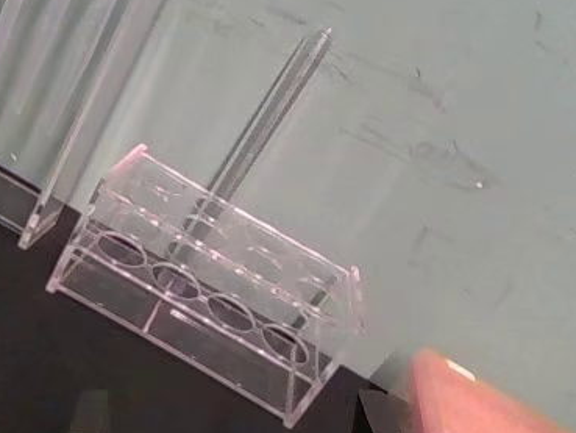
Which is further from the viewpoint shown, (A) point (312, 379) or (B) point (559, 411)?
(B) point (559, 411)

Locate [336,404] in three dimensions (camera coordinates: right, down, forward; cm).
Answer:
(2.9, 11.5, 38.4)

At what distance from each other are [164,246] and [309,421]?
0.139 m

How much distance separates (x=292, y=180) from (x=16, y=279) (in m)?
0.174

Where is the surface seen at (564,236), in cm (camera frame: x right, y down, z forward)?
(16.1, 1.2, 38.6)

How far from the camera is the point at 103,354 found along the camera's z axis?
0.300 meters

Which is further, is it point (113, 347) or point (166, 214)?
point (166, 214)

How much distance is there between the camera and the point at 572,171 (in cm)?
37.2

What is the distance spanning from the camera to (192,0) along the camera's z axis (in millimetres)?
354

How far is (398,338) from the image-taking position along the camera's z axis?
41.9 cm

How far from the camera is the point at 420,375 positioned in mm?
370

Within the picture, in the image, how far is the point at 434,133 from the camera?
371 mm

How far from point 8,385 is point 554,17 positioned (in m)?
0.328

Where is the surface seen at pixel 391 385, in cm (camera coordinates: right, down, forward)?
(6.9, 11.5, 43.1)

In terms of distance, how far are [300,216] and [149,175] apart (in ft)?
0.324

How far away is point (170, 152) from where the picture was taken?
15.23 inches

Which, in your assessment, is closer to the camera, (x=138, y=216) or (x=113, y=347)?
(x=113, y=347)

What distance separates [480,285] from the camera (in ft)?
1.317

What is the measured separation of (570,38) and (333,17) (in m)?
0.125

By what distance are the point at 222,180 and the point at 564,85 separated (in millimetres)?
200

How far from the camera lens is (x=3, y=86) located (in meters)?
0.375
